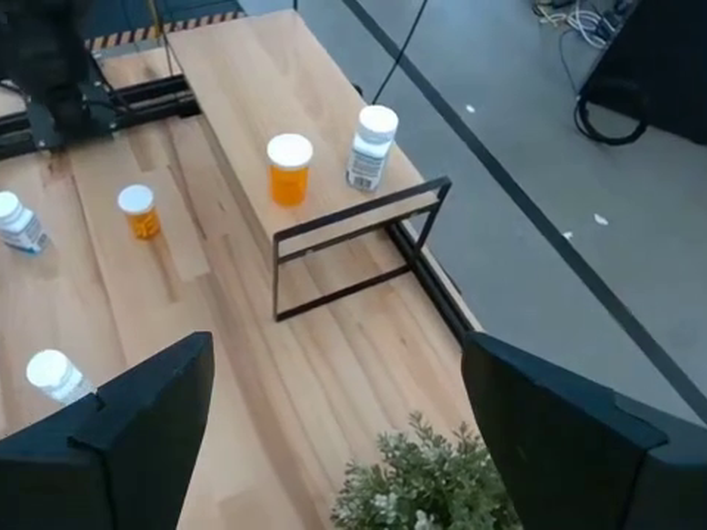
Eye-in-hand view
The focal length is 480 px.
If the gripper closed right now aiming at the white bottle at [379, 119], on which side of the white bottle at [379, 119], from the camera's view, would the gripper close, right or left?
left

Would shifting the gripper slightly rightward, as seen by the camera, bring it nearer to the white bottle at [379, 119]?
yes

